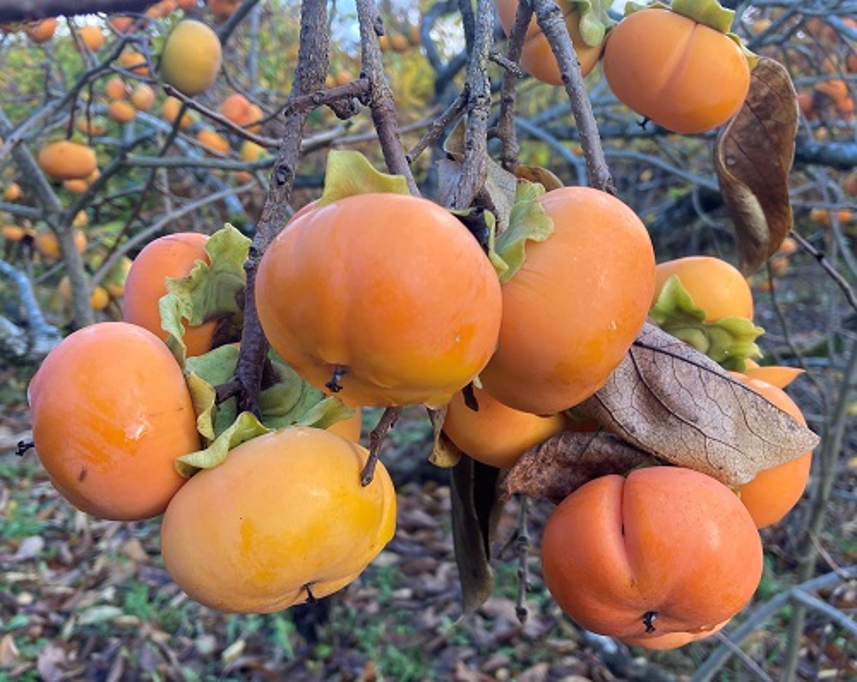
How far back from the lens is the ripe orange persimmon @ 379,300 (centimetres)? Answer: ~36 centimetres
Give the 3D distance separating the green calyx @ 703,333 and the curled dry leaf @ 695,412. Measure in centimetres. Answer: ~7 centimetres
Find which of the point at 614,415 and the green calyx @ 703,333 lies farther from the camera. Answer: the green calyx @ 703,333
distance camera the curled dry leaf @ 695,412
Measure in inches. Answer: ~18 inches
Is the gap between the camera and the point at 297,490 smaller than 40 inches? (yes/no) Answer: yes
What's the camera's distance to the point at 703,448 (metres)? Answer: ~0.45 metres
